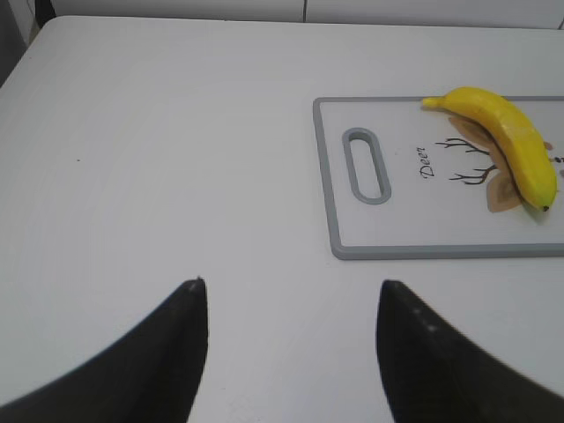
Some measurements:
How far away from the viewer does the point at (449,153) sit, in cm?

I'd estimate 47.8 centimetres.

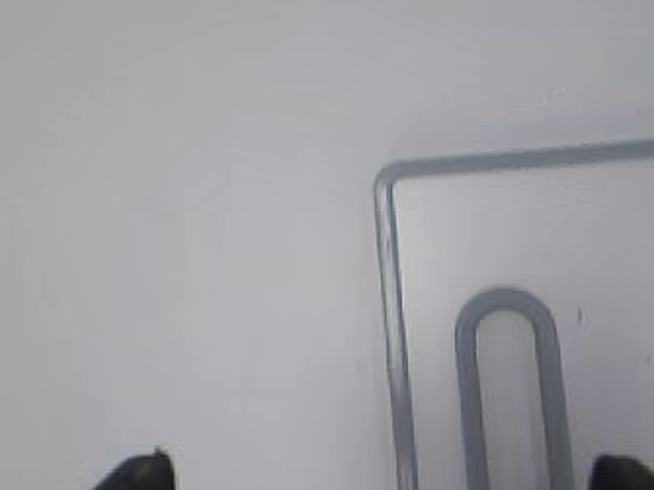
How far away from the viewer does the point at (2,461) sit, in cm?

I'd estimate 39.7 centimetres.

